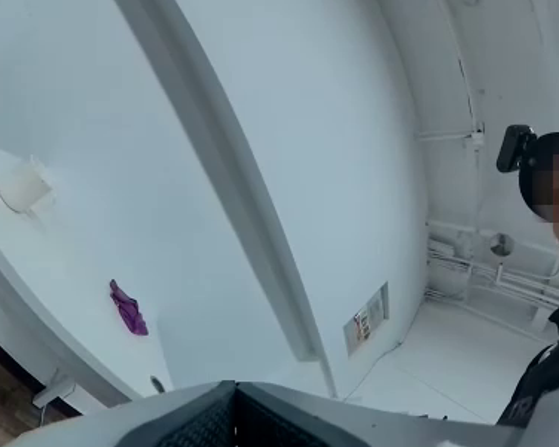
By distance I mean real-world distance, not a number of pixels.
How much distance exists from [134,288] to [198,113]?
79.6 centimetres

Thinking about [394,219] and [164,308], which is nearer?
[164,308]

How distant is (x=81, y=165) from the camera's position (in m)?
0.64

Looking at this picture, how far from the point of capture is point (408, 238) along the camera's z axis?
185.6 centimetres

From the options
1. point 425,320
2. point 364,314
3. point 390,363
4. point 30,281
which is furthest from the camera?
point 425,320

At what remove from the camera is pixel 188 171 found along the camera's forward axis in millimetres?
901

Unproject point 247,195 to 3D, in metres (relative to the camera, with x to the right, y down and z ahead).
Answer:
(-0.148, -0.136, 1.074)

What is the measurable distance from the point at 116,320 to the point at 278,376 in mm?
1263

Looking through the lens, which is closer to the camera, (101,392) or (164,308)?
(101,392)

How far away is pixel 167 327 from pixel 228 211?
614 millimetres

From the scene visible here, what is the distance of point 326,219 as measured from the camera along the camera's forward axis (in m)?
1.21

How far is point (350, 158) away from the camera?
4.252ft

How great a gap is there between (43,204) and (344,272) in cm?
142.5

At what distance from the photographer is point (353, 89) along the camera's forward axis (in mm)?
1294

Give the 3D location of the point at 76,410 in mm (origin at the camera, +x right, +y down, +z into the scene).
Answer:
(-965, 884, 567)

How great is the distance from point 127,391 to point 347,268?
1.28 metres

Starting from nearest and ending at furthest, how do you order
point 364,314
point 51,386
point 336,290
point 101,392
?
point 101,392, point 51,386, point 336,290, point 364,314

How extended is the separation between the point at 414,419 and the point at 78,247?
783mm

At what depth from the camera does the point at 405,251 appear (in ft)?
6.09

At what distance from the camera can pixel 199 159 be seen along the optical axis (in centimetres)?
92.9

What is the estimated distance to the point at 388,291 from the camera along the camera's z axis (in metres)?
1.77

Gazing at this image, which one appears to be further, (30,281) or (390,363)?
(390,363)

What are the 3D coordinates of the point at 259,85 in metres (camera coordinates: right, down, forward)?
(-0.064, -0.582, 0.910)
